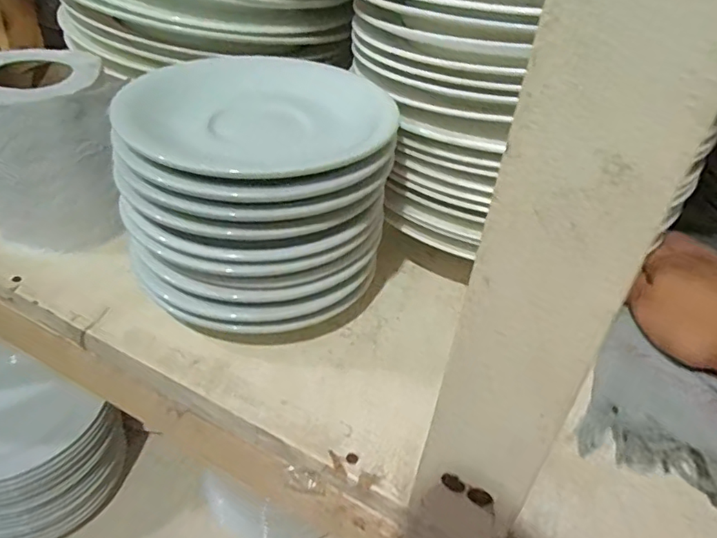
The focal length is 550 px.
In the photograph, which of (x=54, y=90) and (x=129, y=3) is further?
(x=129, y=3)

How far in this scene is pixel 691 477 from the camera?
0.838 ft

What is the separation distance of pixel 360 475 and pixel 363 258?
0.108m

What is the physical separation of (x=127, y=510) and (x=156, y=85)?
0.570 metres

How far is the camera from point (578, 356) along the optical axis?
0.512 feet

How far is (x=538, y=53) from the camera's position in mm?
119

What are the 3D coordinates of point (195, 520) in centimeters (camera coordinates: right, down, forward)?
(-19.6, 30.1, 66.1)

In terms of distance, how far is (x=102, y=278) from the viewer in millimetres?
323

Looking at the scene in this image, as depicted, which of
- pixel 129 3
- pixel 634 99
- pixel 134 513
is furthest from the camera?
pixel 134 513

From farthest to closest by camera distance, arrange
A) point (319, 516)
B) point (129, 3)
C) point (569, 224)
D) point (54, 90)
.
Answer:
point (129, 3)
point (54, 90)
point (319, 516)
point (569, 224)

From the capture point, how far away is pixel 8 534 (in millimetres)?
576

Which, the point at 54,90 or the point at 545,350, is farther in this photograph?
the point at 54,90

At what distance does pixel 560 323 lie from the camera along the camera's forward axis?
0.152m

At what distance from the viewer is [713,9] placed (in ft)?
0.337

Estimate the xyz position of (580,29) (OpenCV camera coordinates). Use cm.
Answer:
(4.6, -5.0, 11.4)

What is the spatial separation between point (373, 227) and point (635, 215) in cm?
16.9

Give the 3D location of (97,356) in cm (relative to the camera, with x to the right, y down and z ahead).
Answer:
(-14.5, 4.8, 30.2)

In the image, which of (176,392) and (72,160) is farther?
(72,160)

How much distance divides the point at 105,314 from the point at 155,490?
0.468 meters

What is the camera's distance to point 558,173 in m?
0.131

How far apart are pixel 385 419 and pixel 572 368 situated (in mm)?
125

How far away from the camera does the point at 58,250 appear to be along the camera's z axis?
0.337m

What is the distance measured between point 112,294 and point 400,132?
18.8 centimetres
